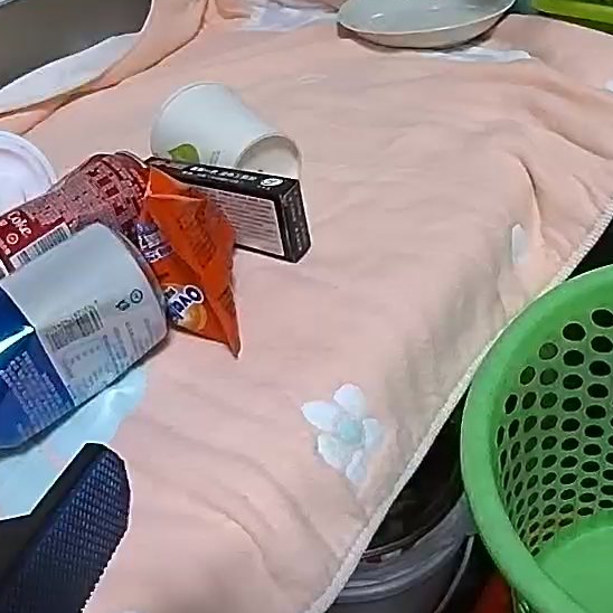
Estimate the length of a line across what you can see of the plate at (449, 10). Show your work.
True span ≈ 17.8 cm
Edge pixels: (339, 19), (512, 5)
Span in pixels = √((512 − 339)² + (19 − 5)²) = 174 px
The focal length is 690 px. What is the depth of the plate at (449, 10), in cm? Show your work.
Distance = focal length × true span ÷ span in pixels = 690 × 17.8 ÷ 174 = 70.6 cm
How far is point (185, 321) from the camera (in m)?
0.32
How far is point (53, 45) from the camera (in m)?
0.63
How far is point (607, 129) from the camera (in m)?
0.46
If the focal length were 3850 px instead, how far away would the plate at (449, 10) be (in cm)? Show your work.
Distance = focal length × true span ÷ span in pixels = 3850 × 17.8 ÷ 174 = 393.9 cm
